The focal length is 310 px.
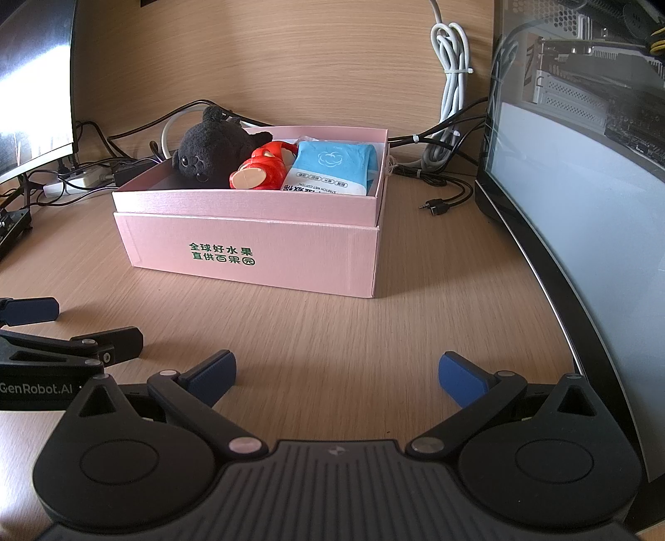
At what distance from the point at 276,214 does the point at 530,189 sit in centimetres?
19.9

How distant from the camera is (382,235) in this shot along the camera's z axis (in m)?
0.26

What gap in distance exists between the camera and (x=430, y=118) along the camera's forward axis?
13.72 inches

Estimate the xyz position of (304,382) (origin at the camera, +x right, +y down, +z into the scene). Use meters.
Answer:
(-0.016, 0.049, 0.148)

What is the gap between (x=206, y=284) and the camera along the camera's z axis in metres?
0.21

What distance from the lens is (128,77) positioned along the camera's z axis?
0.34 metres

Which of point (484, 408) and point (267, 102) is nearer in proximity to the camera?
point (484, 408)

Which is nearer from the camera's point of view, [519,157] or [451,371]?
[451,371]

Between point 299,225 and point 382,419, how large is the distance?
0.11 metres

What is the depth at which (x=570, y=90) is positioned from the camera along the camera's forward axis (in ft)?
0.43

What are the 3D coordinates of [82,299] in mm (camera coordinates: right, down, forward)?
(-208, 13, 190)

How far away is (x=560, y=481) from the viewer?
38mm

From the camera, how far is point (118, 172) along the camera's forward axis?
1.158 ft

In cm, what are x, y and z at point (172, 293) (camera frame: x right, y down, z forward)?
(-11.7, 0.7, 19.8)

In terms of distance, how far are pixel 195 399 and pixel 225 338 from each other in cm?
10.1

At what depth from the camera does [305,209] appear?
16.5 centimetres

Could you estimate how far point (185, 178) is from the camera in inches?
9.06

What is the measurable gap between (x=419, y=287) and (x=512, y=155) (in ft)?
0.55

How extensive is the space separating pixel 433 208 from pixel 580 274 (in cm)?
17.2

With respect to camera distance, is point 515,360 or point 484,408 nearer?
point 484,408

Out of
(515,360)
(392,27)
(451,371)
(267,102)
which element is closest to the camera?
(451,371)

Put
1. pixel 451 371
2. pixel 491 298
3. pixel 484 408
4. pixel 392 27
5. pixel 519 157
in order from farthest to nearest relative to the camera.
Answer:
pixel 392 27
pixel 519 157
pixel 491 298
pixel 451 371
pixel 484 408

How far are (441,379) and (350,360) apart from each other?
4.8cm
